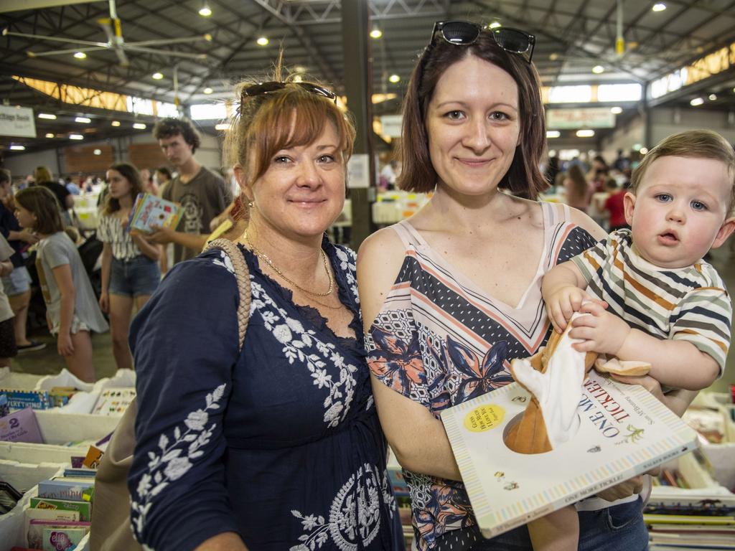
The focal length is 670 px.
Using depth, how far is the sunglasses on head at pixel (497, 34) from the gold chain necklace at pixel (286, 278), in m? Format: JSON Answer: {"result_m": 0.425}
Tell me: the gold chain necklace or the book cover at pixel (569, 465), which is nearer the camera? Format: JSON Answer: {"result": "book cover"}
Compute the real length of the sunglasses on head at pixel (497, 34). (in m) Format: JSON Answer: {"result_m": 0.135}
